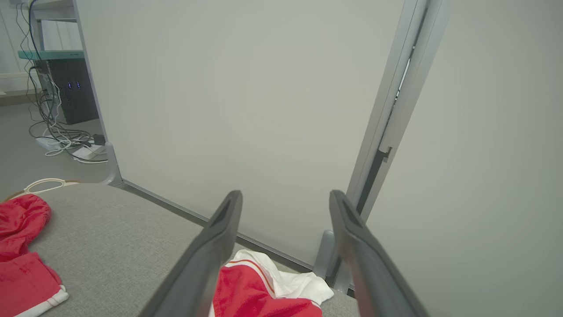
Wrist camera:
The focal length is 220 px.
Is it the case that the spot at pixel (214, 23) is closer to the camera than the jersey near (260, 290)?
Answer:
no
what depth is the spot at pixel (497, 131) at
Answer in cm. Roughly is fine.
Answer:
35 cm
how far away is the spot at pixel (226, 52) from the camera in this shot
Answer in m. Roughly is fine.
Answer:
0.51 m
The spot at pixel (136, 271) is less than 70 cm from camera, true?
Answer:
yes
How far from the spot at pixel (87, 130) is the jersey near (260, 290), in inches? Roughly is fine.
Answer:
72 in
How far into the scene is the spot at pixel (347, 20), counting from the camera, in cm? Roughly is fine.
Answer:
38 cm
